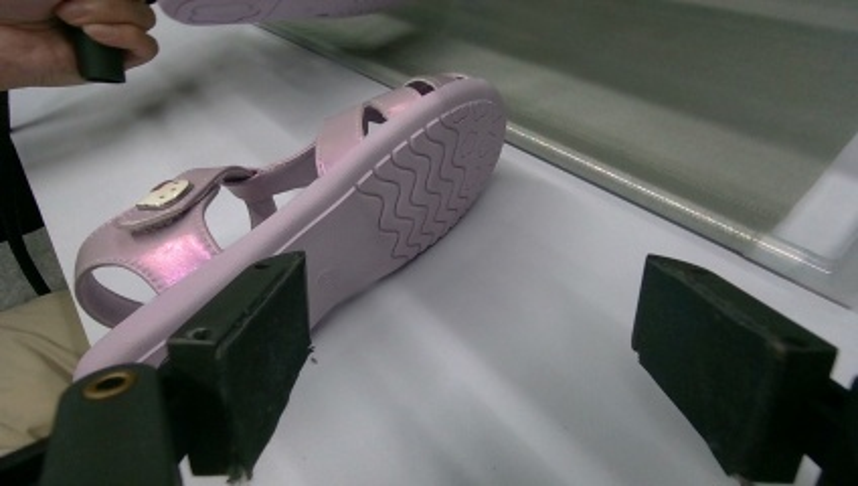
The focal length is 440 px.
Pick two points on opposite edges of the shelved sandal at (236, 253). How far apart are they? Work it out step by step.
Real size ~ 16.7 cm
Edges: (89, 313), (500, 147)
Size in pixels = sqrt((500 - 89)**2 + (313 - 147)**2) = 443 px
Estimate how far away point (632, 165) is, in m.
0.207
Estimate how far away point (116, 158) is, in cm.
28.9
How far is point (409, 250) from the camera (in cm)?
17.9
